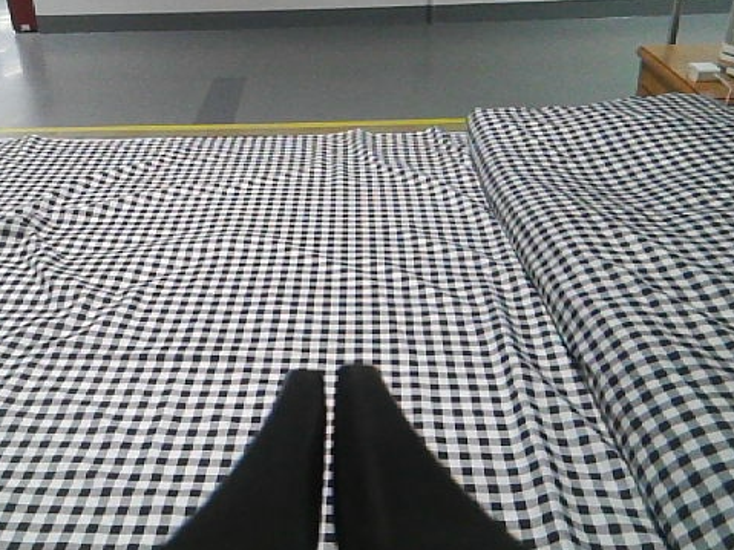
true distance point <394, 160> to point <55, 469> - 84.7 cm
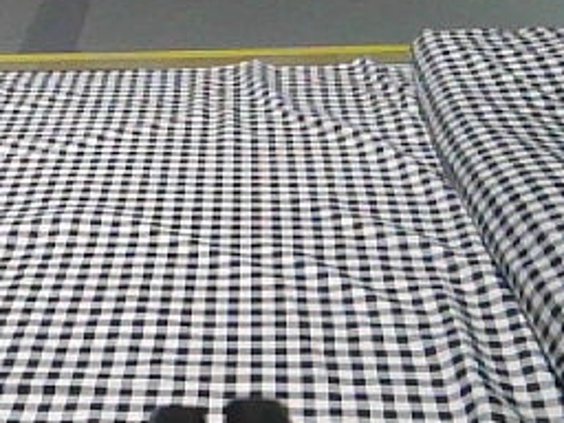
true distance point <148, 265> to point <362, 139> - 36.5 cm
